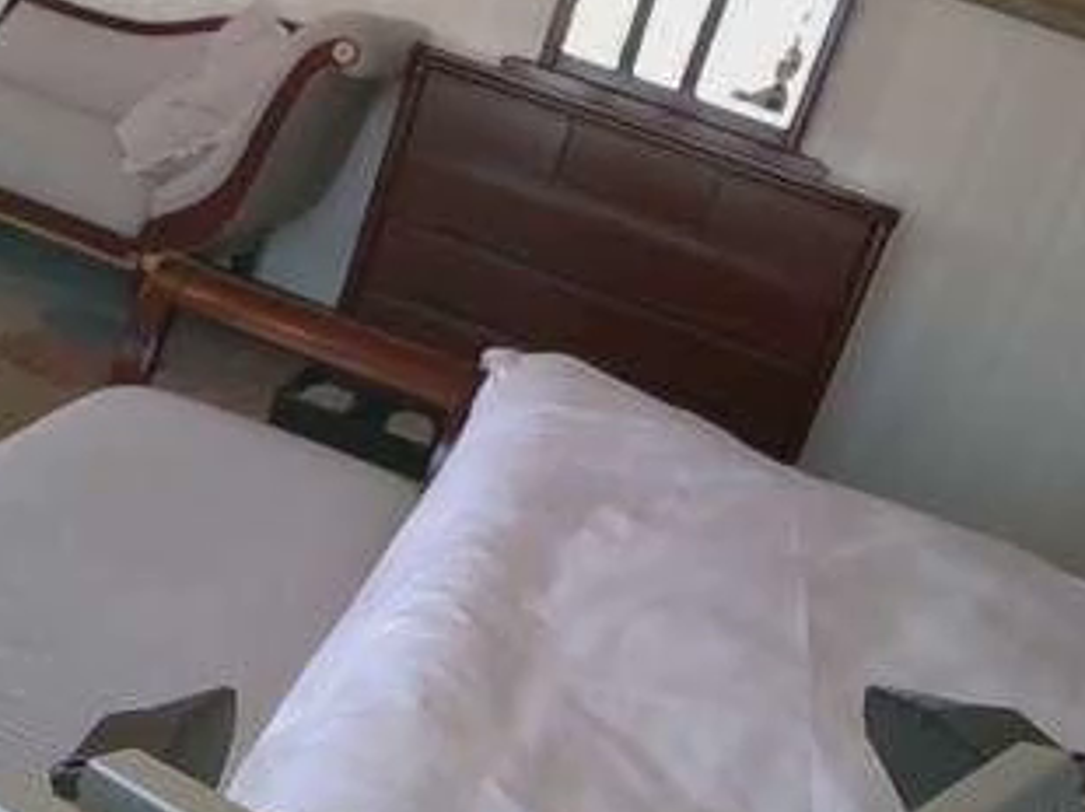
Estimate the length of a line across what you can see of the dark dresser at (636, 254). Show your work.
True size ≈ 112.8 cm
Endpoints: (383, 172), (849, 324)
Apparent size = √((849 − 383)² + (324 − 172)²) = 490 px
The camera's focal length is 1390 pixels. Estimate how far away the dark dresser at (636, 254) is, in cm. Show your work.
Distance from the camera = focal length × true size / apparent size = 1390 × 112.8 / 490 = 320.0 cm
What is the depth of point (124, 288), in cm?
354.6
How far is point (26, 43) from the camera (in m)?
3.646
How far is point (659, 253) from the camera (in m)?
3.172
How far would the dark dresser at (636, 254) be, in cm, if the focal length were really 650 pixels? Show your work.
Distance from the camera = focal length × true size / apparent size = 650 × 112.8 / 490 = 149.6 cm
